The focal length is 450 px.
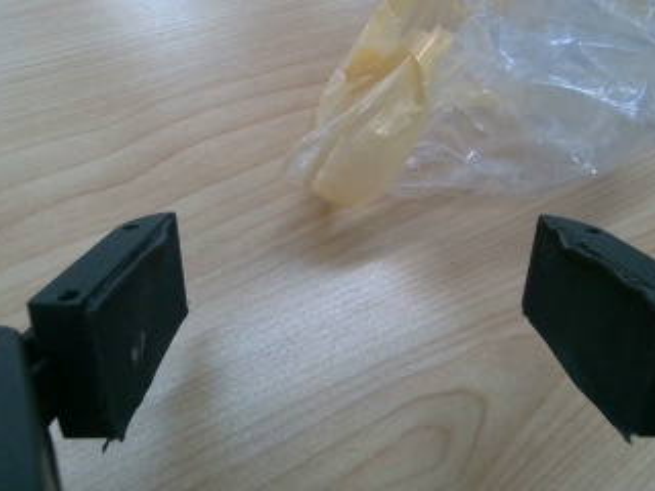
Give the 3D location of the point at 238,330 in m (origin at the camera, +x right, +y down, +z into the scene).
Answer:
(-0.025, 0.024, 0.124)

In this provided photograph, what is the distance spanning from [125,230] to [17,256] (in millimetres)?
64

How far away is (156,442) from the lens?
0.352ft

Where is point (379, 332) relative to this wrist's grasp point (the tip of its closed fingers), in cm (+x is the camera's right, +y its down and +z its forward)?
(1.0, 2.9, 1.9)

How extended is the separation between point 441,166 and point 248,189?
2.49 inches

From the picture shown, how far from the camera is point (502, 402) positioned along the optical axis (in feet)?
0.392

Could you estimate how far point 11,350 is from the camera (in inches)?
2.48

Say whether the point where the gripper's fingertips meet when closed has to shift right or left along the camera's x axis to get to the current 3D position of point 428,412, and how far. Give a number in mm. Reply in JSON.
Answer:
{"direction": "right", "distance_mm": 22}

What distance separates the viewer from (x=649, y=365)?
0.213ft

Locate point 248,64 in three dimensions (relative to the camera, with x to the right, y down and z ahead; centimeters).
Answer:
(-3.3, -7.5, 18.3)

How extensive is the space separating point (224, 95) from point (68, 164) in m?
0.061

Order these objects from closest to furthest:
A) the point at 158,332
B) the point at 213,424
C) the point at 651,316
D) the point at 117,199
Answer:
1. the point at 651,316
2. the point at 158,332
3. the point at 213,424
4. the point at 117,199

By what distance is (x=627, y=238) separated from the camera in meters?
0.152

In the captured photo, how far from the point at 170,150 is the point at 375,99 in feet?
0.262

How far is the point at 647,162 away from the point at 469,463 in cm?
14.0

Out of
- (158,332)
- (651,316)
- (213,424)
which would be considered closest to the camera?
(651,316)

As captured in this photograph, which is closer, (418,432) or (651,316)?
(651,316)

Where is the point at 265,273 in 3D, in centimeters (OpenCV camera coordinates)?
(-1.9, 0.8, 13.4)

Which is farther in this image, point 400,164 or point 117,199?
point 117,199

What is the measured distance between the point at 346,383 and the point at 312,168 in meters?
0.059

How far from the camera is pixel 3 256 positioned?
12.9 cm

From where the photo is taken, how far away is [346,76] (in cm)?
14.6

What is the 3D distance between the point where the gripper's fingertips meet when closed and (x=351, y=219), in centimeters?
3.9

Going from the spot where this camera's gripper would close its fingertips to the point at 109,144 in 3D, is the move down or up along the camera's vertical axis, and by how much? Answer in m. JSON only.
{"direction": "up", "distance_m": 0.031}

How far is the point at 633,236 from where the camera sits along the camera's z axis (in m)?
0.153

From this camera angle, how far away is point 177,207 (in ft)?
0.471

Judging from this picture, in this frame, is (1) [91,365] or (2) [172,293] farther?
(2) [172,293]
